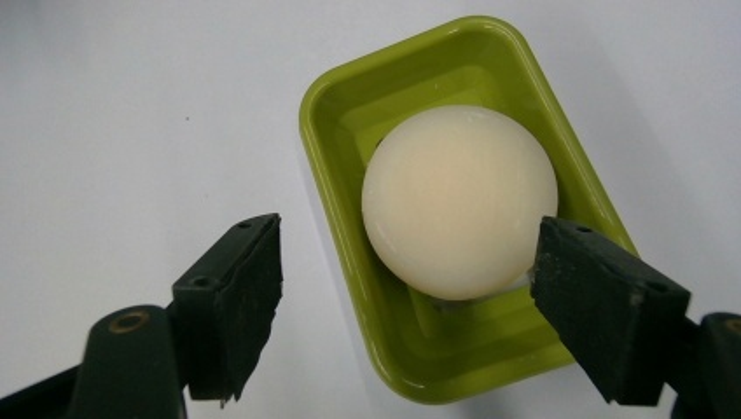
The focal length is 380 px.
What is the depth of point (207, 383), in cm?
6.5
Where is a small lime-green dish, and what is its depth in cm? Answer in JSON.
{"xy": [448, 351], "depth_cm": 13.8}
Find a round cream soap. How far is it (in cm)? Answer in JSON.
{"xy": [462, 192], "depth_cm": 11.9}
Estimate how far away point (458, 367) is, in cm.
12.5
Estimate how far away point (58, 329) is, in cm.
18.8
